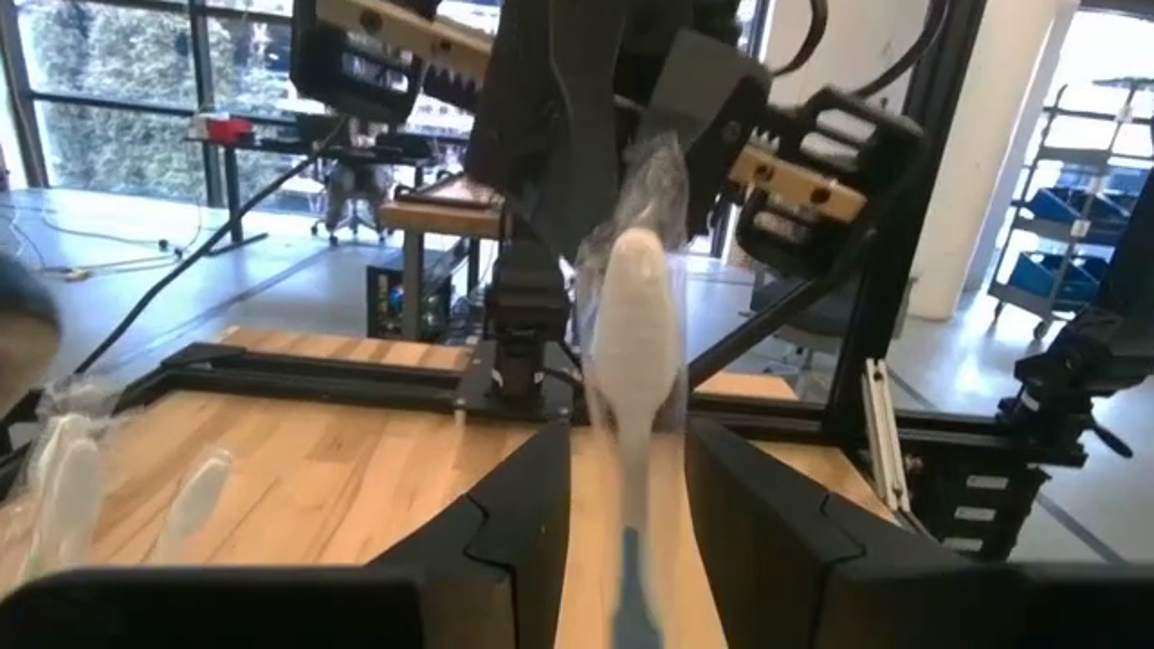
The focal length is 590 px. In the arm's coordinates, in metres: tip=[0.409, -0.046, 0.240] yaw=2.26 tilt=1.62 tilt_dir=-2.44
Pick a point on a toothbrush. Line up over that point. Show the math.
Toothbrush: at (630, 343)
Going straight down, the gripper lands at: (634, 431)
Gap right in the picture ≈ -0.004 m
Gap up in the picture ≈ -0.010 m, after correcting for the viewing angle (in raw pixels, the point is above the landing spot)
Picture right, in the arm's axes = (cos(yaw), sin(yaw)) = (cos(2.26), sin(2.26)) = (-0.636, 0.772)
Picture up, in the arm's axes = (-sin(yaw), cos(yaw)) = (-0.772, -0.636)
Move = gap right × picture right + gap up × picture up = -0.004 × (-0.636, 0.772) + (-0.010) × (-0.772, -0.636) = (0.010, 0.003) m
Target = tip + move = (0.409, -0.046) + (0.010, 0.003) = (0.419, -0.043) m
Distance to move = √(0.010² + 0.003²) = 0.010 m
Lined up before the move (within 0.02 m)? 0.010 < 0.02, so yes
